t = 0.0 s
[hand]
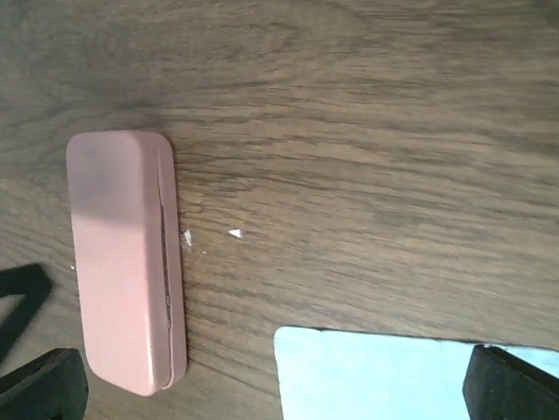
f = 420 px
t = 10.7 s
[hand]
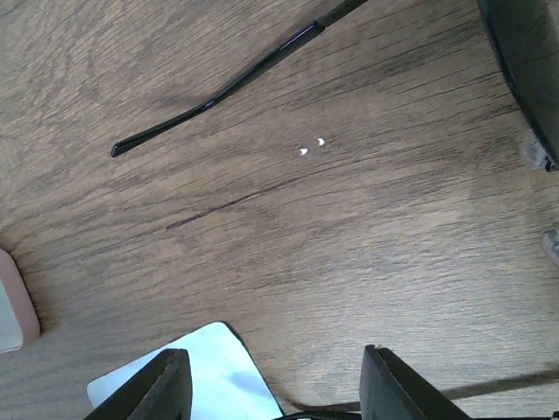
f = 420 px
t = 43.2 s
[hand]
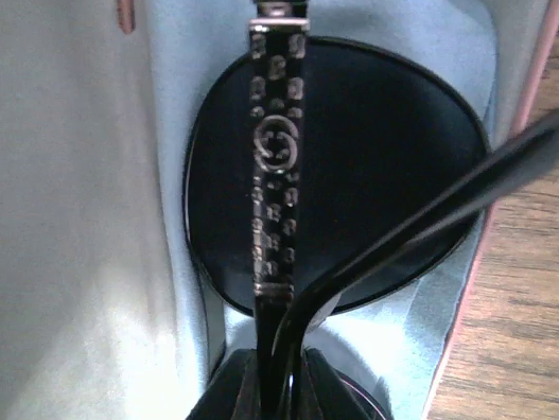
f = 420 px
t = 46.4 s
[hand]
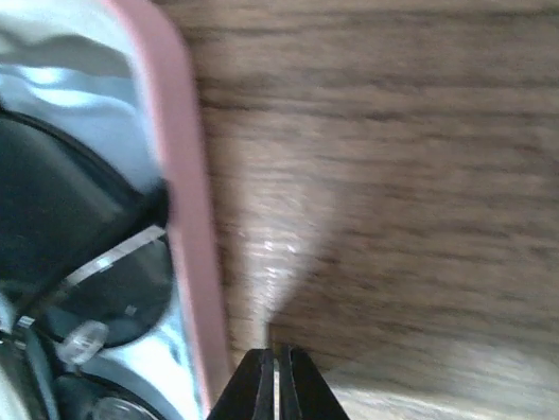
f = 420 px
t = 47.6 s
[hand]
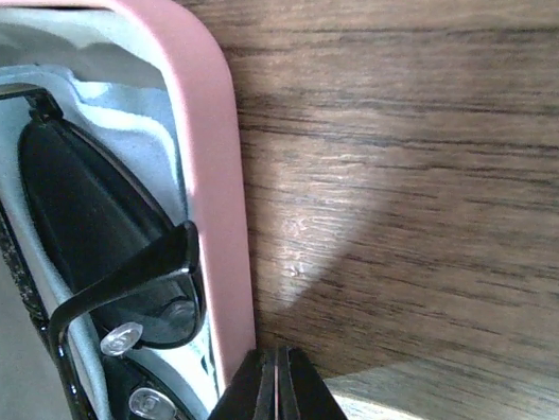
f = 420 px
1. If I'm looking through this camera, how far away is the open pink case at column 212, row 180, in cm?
around 6.9 centimetres
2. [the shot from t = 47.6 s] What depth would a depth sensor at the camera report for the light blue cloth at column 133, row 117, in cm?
around 8.0 centimetres
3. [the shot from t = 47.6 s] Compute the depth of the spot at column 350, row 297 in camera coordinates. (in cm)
around 7.8 centimetres
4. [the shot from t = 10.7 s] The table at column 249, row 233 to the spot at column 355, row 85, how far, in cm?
around 7.6 centimetres
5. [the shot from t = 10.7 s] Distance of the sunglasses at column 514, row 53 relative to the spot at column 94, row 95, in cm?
around 18.6 centimetres
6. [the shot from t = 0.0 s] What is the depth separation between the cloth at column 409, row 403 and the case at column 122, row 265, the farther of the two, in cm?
around 4.4 centimetres
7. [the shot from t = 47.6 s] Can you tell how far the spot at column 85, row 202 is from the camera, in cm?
around 9.1 centimetres
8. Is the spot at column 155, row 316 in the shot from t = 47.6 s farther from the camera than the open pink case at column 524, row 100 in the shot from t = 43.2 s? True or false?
true
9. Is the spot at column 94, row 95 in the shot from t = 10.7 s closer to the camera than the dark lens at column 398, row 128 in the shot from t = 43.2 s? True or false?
false
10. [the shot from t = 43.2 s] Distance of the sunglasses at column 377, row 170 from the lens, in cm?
around 7.9 centimetres
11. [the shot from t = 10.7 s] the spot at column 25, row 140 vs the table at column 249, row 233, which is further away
the spot at column 25, row 140
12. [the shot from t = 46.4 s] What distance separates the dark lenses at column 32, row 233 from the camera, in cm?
around 10.0 centimetres
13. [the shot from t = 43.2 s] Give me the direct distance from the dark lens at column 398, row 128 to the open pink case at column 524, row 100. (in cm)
around 2.0 centimetres
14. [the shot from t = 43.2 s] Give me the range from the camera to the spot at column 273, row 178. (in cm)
around 6.4 centimetres
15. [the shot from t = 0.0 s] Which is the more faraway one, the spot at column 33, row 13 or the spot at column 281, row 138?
the spot at column 33, row 13
